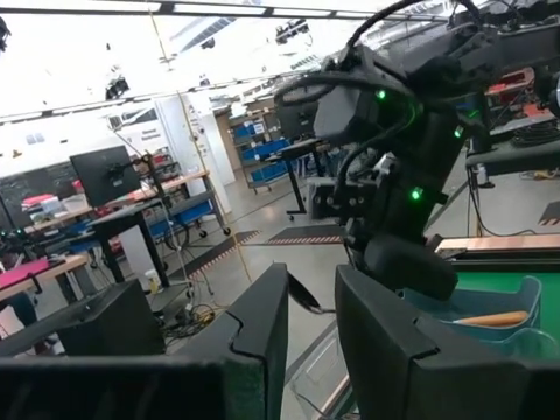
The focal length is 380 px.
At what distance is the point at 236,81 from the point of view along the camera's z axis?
5609mm

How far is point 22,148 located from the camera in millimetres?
4773

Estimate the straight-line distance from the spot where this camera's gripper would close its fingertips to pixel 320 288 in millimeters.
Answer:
2843

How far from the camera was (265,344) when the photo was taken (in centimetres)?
6.1

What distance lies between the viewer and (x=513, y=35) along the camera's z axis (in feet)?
1.169

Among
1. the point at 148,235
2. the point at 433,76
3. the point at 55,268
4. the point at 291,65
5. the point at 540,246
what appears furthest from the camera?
the point at 291,65

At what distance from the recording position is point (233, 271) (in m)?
3.784

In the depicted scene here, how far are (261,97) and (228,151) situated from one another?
973 millimetres

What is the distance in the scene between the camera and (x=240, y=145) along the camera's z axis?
5.935 metres

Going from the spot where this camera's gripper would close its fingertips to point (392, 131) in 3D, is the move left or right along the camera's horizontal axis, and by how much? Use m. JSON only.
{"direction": "right", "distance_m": 0.078}

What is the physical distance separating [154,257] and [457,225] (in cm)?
266.7

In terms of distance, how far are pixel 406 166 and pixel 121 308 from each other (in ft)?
7.738

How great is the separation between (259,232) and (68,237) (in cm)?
236.8

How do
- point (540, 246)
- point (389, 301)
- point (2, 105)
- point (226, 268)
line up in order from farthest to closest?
point (2, 105) → point (226, 268) → point (540, 246) → point (389, 301)

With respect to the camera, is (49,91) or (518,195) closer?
(518,195)

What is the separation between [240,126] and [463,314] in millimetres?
5561

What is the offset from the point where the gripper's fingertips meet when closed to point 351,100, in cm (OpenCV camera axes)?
(4.4, -10.1, 17.0)

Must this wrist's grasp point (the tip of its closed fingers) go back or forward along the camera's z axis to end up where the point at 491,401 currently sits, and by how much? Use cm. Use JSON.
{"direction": "back", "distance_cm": 6.5}

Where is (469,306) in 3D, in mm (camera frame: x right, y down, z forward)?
(307, 156, 609)

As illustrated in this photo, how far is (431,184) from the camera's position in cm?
31.3

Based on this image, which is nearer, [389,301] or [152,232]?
[389,301]

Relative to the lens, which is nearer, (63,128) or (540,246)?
(540,246)

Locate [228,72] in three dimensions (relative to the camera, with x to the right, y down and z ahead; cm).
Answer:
(-76.8, -202.4, 557.8)

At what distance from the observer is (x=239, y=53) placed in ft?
18.216

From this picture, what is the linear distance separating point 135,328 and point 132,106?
12.814 ft

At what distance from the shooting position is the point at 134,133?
5.403 m

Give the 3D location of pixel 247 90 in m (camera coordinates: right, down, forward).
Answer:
(-0.488, -1.813, 5.734)
